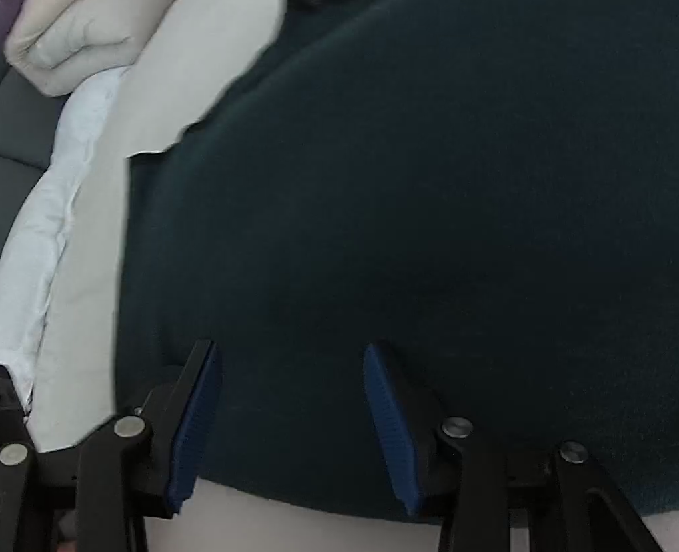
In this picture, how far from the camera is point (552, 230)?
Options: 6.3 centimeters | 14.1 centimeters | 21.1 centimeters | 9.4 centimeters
9.4 centimeters
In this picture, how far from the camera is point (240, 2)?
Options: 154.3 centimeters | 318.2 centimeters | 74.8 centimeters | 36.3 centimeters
36.3 centimeters
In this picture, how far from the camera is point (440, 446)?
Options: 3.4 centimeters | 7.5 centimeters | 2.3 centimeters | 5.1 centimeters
7.5 centimeters
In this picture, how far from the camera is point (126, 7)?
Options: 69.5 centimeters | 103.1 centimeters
69.5 centimeters
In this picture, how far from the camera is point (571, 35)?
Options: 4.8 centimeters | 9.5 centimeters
9.5 centimeters
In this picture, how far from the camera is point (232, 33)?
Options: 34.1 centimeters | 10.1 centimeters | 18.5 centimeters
34.1 centimeters
